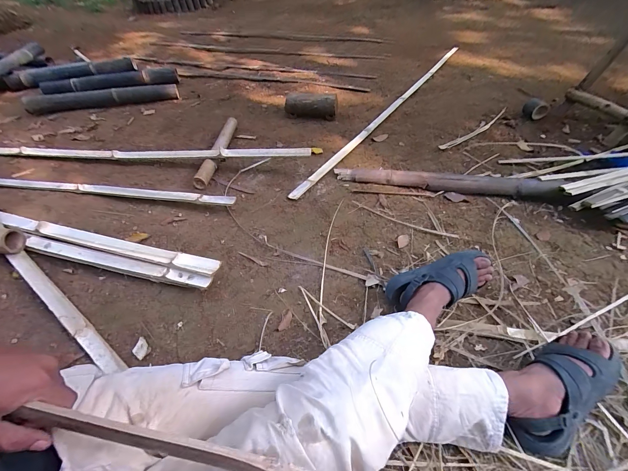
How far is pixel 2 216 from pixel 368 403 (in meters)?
1.365

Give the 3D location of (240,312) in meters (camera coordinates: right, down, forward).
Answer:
(-0.200, 0.211, 0.765)

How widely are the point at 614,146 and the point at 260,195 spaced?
176.0 cm

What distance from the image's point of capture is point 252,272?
0.863 m

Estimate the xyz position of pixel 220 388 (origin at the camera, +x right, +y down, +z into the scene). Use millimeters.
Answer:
(-136, 224, 412)

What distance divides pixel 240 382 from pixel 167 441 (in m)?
0.168

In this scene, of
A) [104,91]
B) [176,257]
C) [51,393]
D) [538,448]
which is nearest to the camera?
[51,393]

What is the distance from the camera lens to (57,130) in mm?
1641

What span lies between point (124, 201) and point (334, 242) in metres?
0.857

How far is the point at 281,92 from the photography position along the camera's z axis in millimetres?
1922

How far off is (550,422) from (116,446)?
2.239 feet

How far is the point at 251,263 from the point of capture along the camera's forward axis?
0.888 meters

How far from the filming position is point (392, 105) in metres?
1.736

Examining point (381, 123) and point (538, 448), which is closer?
point (538, 448)

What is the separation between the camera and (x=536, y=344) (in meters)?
0.657

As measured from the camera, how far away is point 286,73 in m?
2.138

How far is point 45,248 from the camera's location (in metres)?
0.897

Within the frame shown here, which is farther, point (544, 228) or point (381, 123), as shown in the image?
point (381, 123)

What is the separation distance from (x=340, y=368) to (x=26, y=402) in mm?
335

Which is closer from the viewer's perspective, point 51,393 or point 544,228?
point 51,393

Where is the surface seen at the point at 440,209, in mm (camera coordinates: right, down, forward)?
(475, -97, 1054)

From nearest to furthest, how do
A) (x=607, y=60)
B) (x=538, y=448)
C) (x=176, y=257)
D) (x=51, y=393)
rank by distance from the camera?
(x=51, y=393) < (x=538, y=448) < (x=176, y=257) < (x=607, y=60)

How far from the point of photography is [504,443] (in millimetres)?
527
